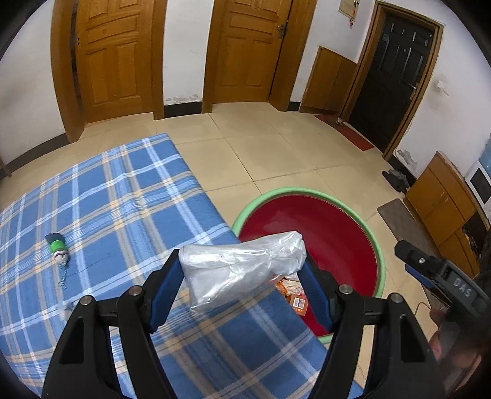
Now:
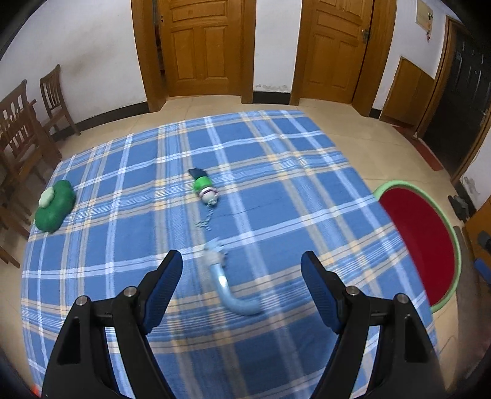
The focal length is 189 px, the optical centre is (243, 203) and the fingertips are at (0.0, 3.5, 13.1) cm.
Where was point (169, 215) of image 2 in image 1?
[43, 277]
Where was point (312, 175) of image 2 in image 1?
[147, 217]
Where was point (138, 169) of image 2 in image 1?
[27, 233]
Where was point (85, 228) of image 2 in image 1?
out of view
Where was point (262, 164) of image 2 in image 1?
[104, 214]
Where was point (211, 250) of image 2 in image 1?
[59, 309]
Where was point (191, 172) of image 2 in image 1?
[47, 237]
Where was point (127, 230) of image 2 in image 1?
[24, 292]
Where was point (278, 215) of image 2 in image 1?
[109, 269]
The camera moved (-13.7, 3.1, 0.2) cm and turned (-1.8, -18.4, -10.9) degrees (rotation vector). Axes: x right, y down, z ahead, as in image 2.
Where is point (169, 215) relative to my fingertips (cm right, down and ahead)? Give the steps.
In image 1: (43, 277)
Lens distortion: too large to triangulate
Depth by eye ≈ 19.7 cm
Right of the camera ≈ -8.1 cm
Down from the camera ≈ 1.3 cm
Offset = (right, down, depth) − fingertips = (-8.1, 1.3, 19.7) − (0.0, 3.5, 13.1) = (-8.1, -2.2, 6.6) cm
Between the fingers? no
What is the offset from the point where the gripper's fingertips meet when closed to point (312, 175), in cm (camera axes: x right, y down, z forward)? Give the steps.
In image 1: (147, 217)
Lens distortion: too large to triangulate
Depth by eye ≈ 23.6 cm
Right of the camera ≈ 9.1 cm
Down from the camera ≈ -3.7 cm
Offset = (right, down, depth) − fingertips = (9.1, -3.7, 23.6) − (0.0, 3.5, 13.1) = (9.1, -7.2, 10.5) cm
Between the fingers? no
